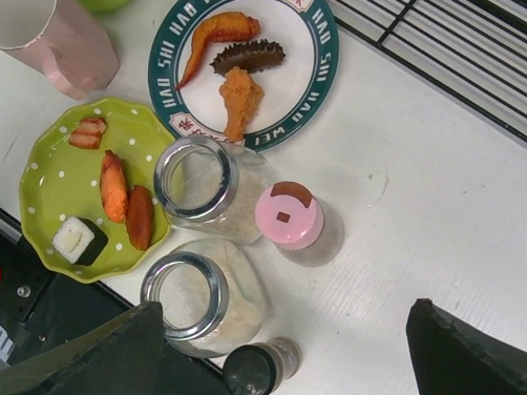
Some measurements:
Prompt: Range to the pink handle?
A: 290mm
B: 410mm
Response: B

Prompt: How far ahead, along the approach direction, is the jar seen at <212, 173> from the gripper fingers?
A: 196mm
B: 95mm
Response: A

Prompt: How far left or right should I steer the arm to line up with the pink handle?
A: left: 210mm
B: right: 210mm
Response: A

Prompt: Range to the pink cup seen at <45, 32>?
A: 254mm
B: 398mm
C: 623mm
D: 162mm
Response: B

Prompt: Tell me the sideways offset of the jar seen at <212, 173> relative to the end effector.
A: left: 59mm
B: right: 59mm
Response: A

